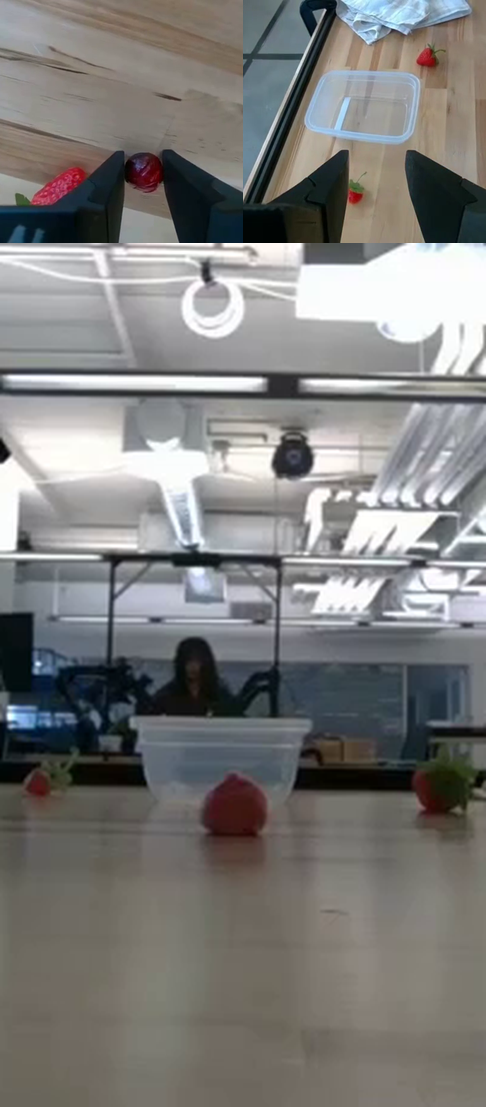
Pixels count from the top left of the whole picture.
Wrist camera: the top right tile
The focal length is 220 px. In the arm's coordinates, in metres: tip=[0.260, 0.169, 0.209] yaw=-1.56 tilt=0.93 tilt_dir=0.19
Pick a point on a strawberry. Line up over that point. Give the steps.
Strawberry: at (356, 194)
Spot straight below the gripper: (409, 223)
Offset right in the image ≈ -0.069 m
Offset up in the image ≈ 0.039 m
Image right, in the arm's axes = (cos(yaw), sin(yaw)) = (cos(-1.56), sin(-1.56)) = (0.011, -1.000)
Image up, in the arm's axes = (-sin(yaw), cos(yaw)) = (1.000, 0.011)
Move = offset right × image right + offset up × image up = -0.069 × (0.011, -1.000) + 0.039 × (1.000, 0.011) = (0.038, 0.069) m
Target = tip + move = (0.260, 0.169) + (0.038, 0.069) = (0.298, 0.238) m
Distance to move = √(0.038² + 0.069²) = 0.079 m
Already lined up (within 0.02 m)? 0.079 ≥ 0.02, so no
